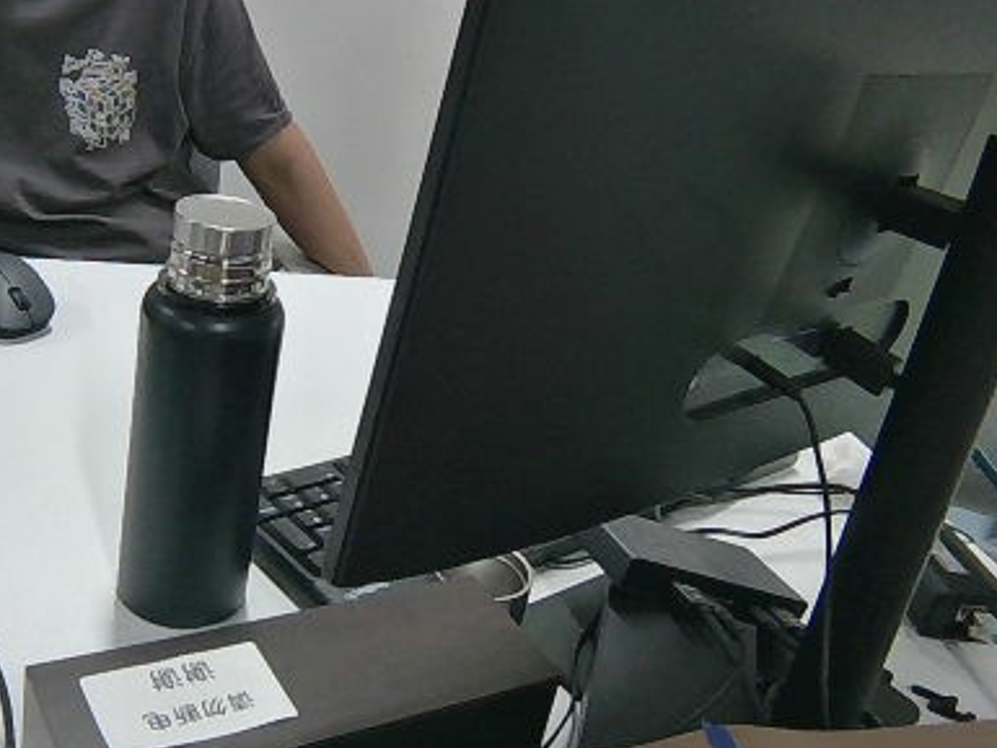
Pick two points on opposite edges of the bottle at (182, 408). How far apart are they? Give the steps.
True size ≈ 6.5 cm
Opposite edges: (136, 402), (267, 421)
Size in the image = √((267 − 136)² + (421 − 402)²) = 132 px
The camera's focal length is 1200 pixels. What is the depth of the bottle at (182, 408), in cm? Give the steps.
Distance = focal length × true size / size in the image = 1200 × 6.5 / 132 = 59.1 cm
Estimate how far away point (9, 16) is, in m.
1.168
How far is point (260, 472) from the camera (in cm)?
62.5
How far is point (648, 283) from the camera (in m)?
0.479
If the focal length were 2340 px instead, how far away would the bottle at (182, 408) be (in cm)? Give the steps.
Distance = focal length × true size / size in the image = 2340 × 6.5 / 132 = 115.2 cm
